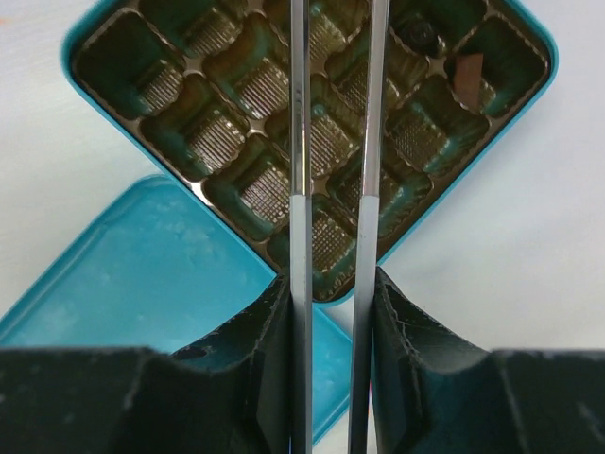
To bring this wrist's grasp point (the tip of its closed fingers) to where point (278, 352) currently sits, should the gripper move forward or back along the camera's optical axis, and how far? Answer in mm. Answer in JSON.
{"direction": "back", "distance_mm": 63}

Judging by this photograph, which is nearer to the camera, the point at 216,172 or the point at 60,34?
the point at 216,172

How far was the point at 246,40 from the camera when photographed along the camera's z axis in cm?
24.2

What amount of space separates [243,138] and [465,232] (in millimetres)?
148

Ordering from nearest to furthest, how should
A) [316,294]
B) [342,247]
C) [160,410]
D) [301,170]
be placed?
[160,410] → [301,170] → [316,294] → [342,247]

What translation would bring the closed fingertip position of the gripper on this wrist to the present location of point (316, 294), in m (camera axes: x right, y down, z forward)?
(-0.004, 0.016, 0.053)

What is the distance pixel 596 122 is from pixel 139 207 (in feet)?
0.96

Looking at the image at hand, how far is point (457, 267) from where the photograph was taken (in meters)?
0.25

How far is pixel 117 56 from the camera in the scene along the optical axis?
0.22m

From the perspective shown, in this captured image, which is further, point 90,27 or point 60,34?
point 60,34

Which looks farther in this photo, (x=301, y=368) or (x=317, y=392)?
(x=317, y=392)

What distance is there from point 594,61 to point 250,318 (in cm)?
28.0

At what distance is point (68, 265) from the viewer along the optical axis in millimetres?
255

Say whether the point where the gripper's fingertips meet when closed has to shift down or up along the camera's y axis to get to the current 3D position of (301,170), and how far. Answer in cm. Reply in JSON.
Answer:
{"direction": "up", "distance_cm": 3.3}

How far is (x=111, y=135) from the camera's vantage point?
0.26 meters

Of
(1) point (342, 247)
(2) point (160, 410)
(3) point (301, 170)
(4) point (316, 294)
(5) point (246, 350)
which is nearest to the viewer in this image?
(2) point (160, 410)

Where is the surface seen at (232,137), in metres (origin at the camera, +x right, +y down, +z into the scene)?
(-0.041, -0.053, 0.245)

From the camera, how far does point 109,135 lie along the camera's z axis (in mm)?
256

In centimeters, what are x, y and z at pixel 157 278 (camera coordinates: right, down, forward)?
(-8.7, 3.1, 25.4)

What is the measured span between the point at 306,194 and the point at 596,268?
235mm

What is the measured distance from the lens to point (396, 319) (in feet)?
0.30

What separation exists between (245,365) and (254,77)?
0.21 meters

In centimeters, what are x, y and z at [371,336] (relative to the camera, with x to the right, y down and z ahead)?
(1.9, 3.0, 11.2)

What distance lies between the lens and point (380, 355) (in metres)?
0.09

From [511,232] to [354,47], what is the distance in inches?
5.87

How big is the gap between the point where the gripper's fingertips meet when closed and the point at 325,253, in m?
0.10

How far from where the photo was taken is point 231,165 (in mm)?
224
